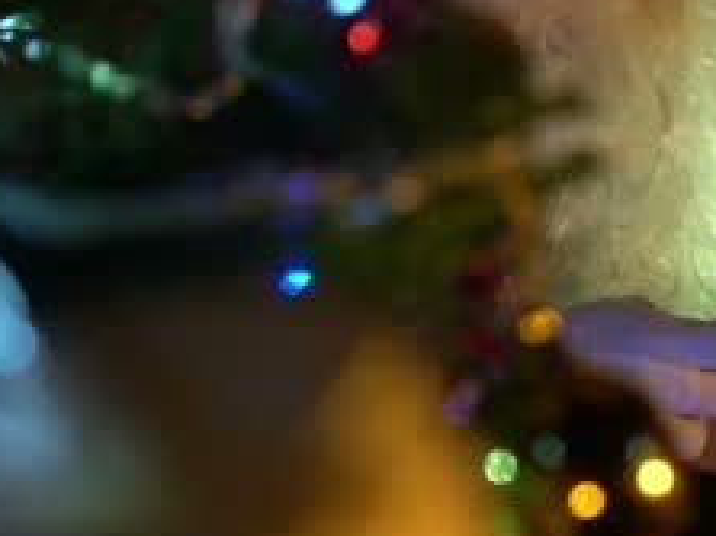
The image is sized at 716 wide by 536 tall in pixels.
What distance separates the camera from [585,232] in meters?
1.01

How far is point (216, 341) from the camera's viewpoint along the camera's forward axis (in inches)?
16.2

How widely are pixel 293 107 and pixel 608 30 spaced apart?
625mm

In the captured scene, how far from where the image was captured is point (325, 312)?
0.43 m

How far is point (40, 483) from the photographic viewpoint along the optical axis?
0.39m

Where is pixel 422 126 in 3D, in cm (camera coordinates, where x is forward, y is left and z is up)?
(40, -2, 3)

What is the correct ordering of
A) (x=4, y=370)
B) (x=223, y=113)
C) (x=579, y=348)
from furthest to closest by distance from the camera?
(x=579, y=348), (x=223, y=113), (x=4, y=370)

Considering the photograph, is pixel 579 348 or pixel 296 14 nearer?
pixel 296 14

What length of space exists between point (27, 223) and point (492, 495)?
150 millimetres

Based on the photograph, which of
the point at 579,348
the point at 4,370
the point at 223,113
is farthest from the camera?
the point at 579,348

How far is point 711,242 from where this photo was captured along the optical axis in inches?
42.4

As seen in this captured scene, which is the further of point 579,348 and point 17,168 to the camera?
point 579,348

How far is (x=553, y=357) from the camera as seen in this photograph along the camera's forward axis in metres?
0.49

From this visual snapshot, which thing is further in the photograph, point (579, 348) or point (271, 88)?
point (579, 348)

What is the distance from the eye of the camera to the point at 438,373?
45cm

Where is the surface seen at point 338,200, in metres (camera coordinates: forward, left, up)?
(0.41, 0.00, 0.02)

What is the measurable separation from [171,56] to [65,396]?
0.31 feet

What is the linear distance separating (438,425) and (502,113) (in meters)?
0.10

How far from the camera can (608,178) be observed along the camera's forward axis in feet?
3.33

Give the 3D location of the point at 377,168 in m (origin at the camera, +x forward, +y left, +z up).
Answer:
(0.41, 0.00, 0.03)

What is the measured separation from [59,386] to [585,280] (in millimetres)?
667

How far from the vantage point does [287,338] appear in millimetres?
420

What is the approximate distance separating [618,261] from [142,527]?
26.9 inches
